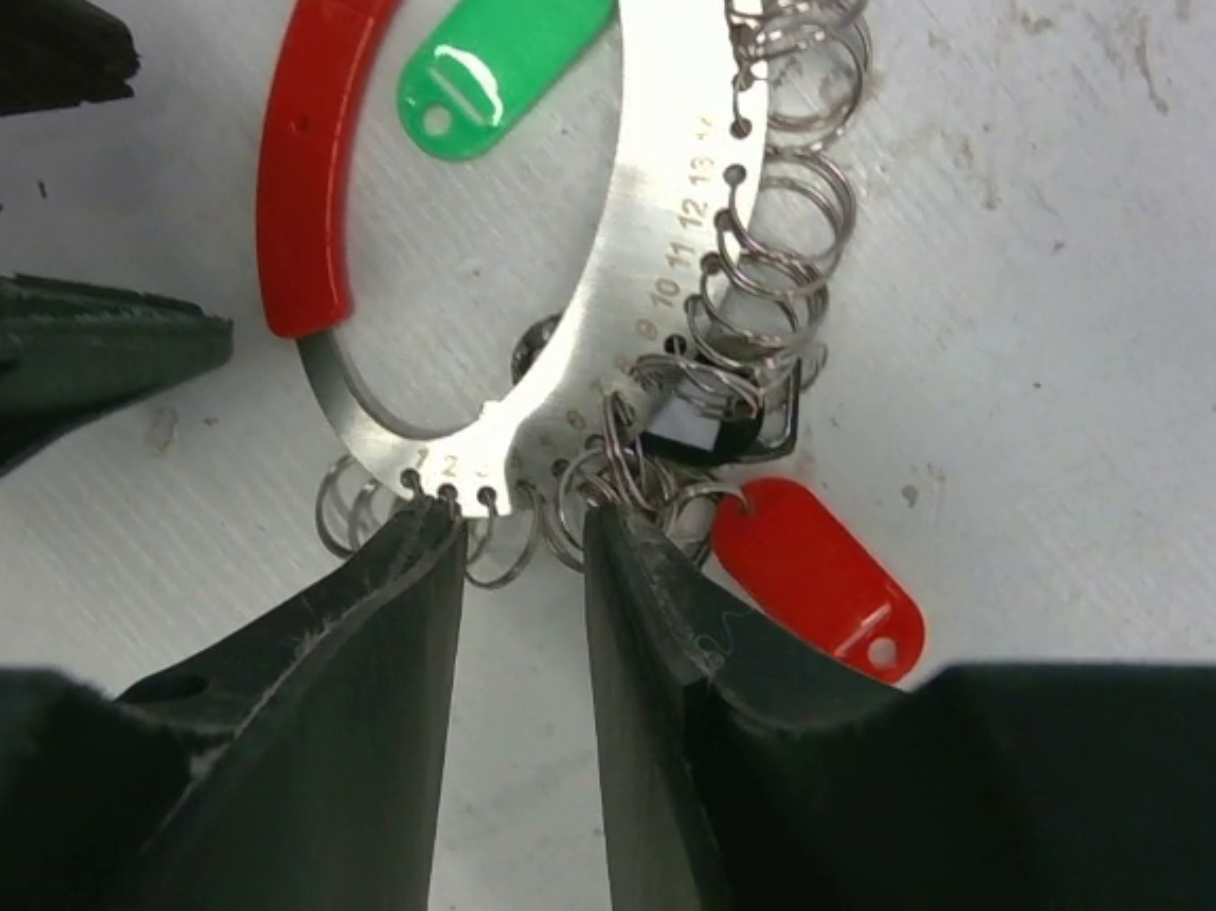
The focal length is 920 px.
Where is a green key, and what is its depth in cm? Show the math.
Position in the image: (534, 9)
Edges: (460, 0), (553, 80)
Size in the image = √((553 − 460)² + (80 − 0)²) = 123 px
True size ≈ 2.2 cm
Distance from the camera = focal length × true size ÷ size in the image = 920 × 2.2 ÷ 123 = 16.5 cm
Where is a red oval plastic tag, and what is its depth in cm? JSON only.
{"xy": [810, 573], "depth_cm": 17.7}
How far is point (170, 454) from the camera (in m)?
0.198
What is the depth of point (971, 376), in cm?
16.9
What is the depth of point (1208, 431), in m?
0.164
